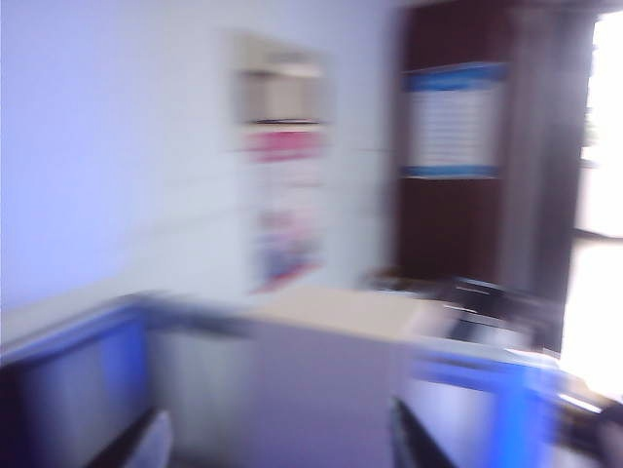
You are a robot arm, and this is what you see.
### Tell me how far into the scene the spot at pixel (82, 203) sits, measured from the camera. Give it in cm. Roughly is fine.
About 72 cm.

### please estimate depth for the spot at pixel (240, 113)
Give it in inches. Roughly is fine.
That's 40 in.

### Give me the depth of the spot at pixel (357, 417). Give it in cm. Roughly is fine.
It's roughly 47 cm from the lens.

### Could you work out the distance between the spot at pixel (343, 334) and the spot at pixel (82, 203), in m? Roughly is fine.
Just about 0.51 m.

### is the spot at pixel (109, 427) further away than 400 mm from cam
Yes.

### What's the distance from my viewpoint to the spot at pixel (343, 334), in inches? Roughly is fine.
I'd say 18 in.

